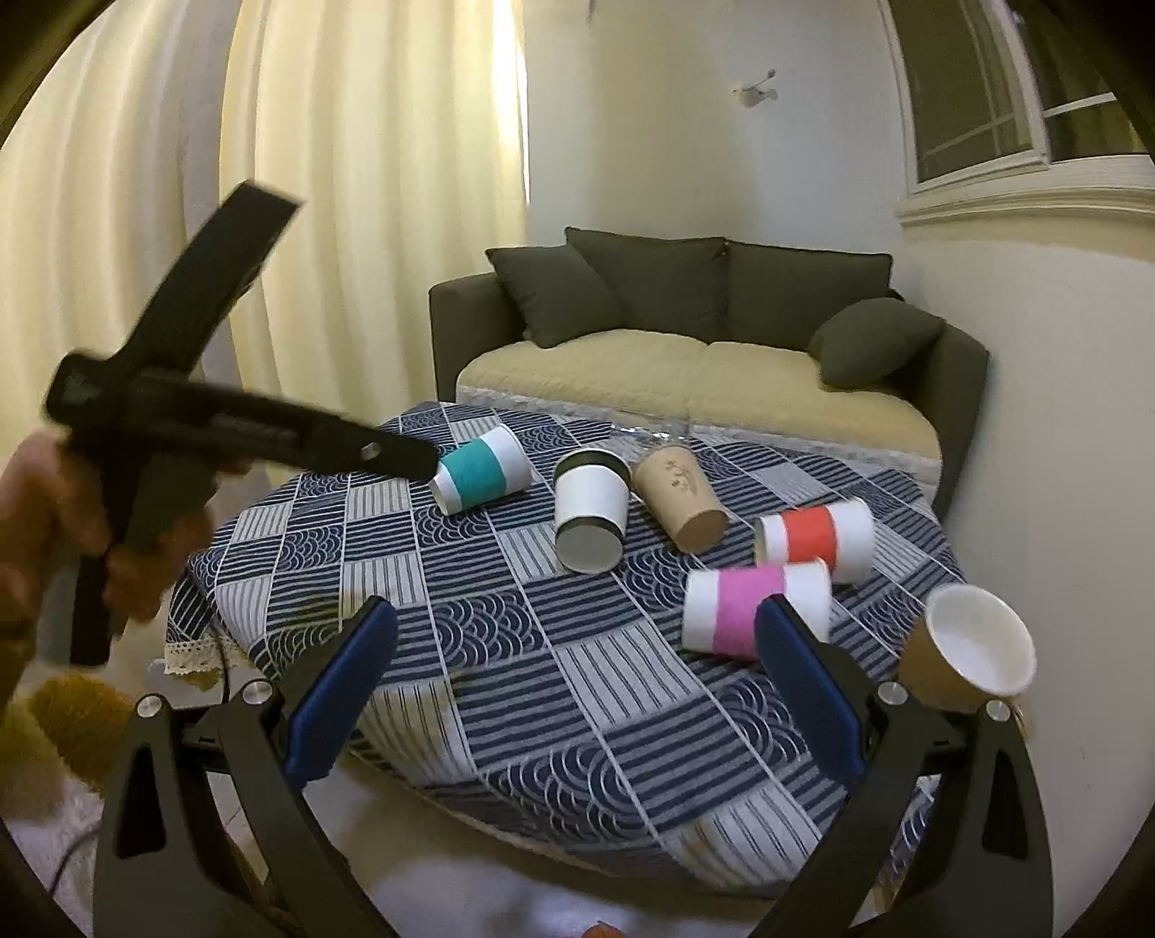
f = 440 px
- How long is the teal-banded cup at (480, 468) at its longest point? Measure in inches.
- around 4.0 inches
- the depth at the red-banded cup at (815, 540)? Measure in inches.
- I'd estimate 12.0 inches.
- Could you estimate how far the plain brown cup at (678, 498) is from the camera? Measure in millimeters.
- Estimated at 373 millimeters.
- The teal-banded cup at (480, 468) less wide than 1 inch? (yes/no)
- no
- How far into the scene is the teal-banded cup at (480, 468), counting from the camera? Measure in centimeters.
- Maybe 42.9 centimeters.
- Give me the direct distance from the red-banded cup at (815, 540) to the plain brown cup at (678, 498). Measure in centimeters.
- Roughly 12.2 centimeters in a straight line.
